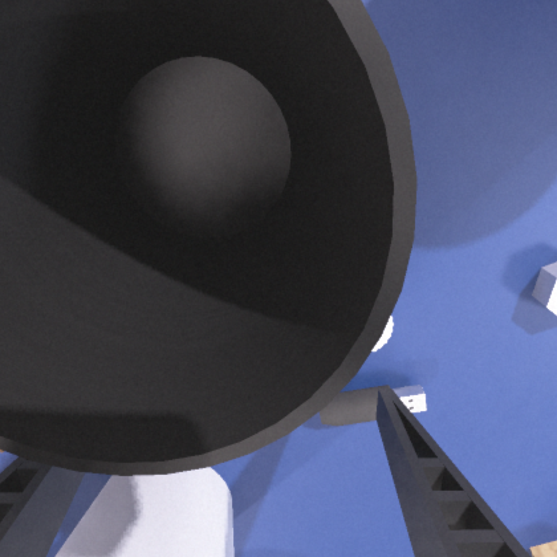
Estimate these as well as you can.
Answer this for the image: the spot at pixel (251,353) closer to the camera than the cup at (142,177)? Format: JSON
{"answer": true}

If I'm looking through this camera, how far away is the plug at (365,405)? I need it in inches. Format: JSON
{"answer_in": 6.6}

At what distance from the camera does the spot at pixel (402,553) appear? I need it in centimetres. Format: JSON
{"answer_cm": 21.5}

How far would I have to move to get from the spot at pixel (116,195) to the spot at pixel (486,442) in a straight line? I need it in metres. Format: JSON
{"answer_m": 0.178}

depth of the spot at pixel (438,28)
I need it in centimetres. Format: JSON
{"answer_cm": 12.7}

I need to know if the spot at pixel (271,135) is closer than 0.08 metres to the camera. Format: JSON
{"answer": false}

